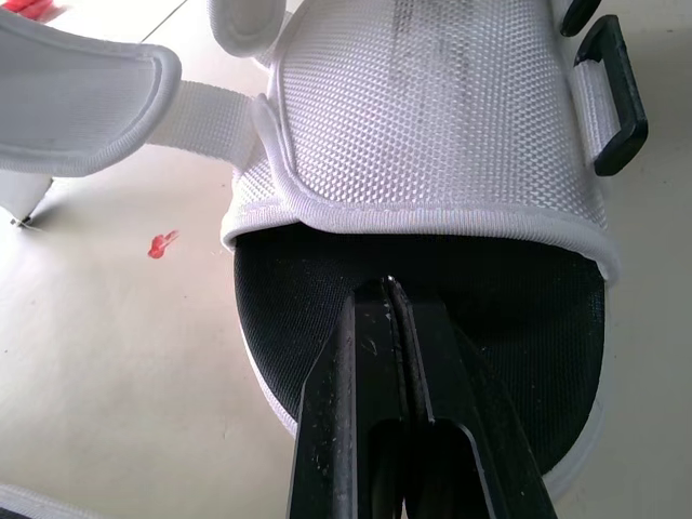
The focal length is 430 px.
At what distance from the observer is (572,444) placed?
82 millimetres

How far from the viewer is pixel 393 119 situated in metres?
0.093

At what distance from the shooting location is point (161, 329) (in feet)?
0.457

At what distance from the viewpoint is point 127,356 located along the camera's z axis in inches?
5.34

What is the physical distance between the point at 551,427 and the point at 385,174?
6.1cm

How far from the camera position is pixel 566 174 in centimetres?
9.0

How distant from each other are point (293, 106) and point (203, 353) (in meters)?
0.076

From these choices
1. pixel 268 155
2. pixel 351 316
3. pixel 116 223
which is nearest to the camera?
pixel 351 316

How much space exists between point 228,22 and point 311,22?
22mm

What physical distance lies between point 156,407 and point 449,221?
0.098 m

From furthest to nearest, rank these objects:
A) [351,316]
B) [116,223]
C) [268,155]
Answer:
[116,223] → [268,155] → [351,316]

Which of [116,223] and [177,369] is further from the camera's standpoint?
[116,223]

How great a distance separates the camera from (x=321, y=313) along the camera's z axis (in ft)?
0.334

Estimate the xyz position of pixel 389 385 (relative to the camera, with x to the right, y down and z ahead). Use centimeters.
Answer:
(0.6, 1.8, 6.0)

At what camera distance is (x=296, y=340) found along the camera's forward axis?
0.335ft

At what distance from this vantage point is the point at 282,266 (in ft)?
0.359

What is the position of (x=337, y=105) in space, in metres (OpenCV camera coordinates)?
(-0.002, -0.036, 0.100)

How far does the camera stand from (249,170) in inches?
4.36

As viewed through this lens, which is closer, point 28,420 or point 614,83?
point 614,83

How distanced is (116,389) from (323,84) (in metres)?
0.108

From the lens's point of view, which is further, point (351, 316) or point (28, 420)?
point (28, 420)

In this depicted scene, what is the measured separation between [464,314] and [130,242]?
0.456 feet

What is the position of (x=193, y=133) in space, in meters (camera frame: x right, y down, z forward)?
(-0.040, -0.033, 0.110)
